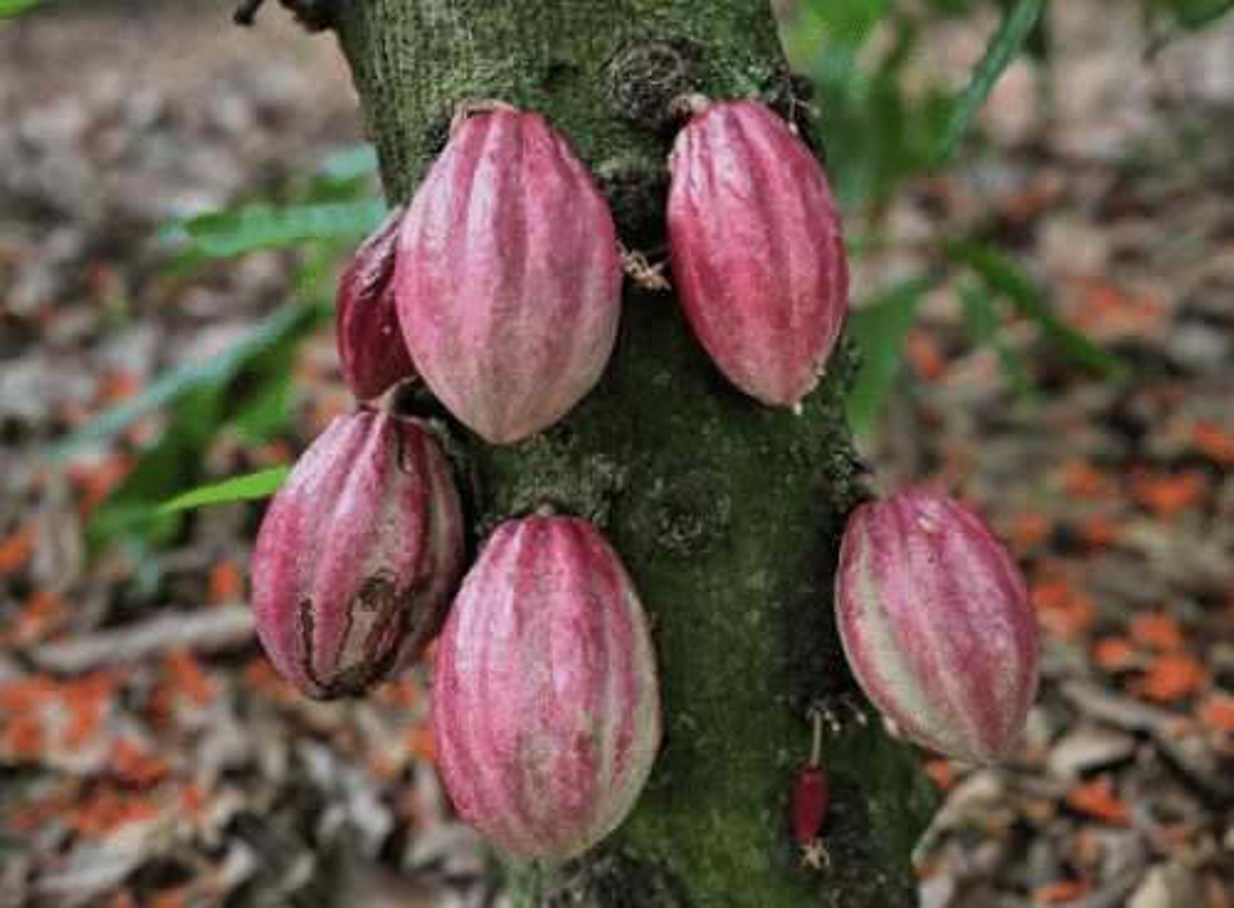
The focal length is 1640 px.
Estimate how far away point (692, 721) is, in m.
0.851
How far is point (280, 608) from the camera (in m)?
0.798
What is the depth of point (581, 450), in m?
0.825
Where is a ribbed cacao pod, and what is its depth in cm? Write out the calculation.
Location: (546, 692)
Edges: (544, 859), (549, 516)
Apparent size = √((549 − 544)² + (859 − 516)²) = 343 px
True size ≈ 15.5 cm
Depth = focal length × true size / apparent size = 1640 × 15.5 / 343 = 74.1 cm
